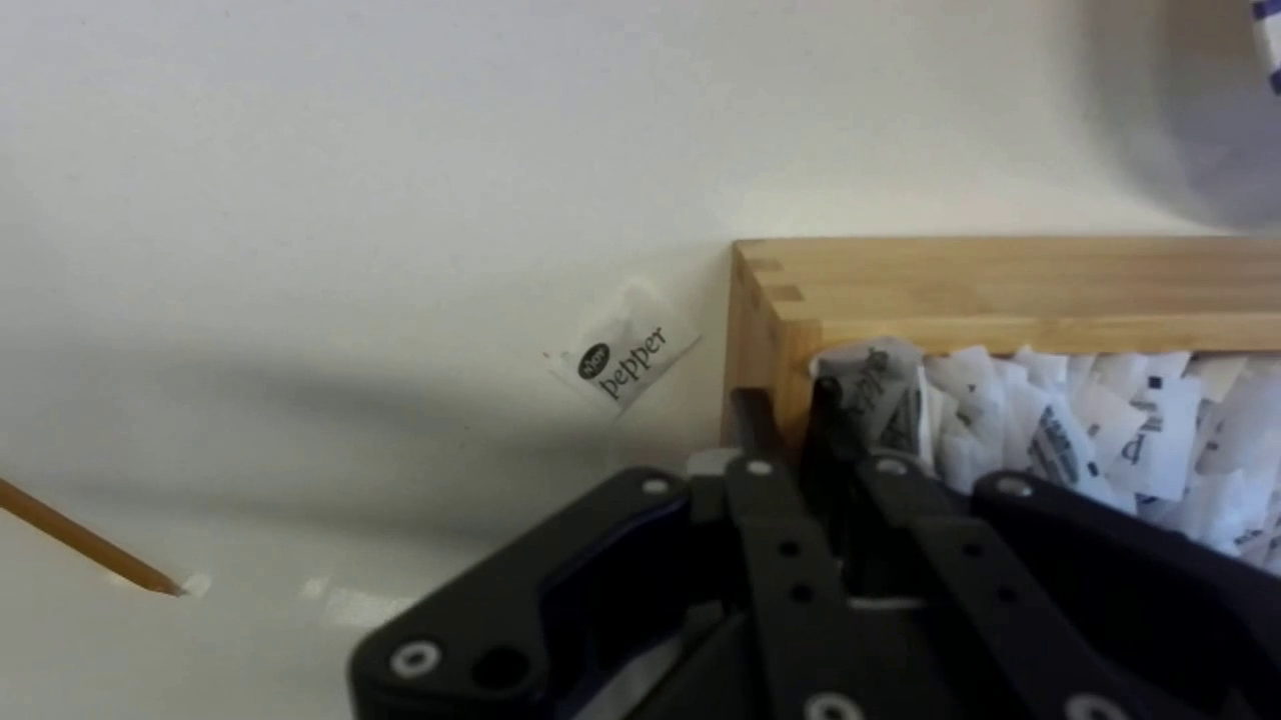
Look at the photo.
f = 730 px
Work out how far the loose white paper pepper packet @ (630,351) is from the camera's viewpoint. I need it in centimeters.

21.3 centimeters

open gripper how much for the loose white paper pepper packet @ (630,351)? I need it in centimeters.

3.8 centimeters

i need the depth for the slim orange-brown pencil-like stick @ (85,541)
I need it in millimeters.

227 millimeters

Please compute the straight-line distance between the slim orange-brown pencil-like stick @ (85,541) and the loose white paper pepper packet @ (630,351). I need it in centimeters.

17.9 centimeters

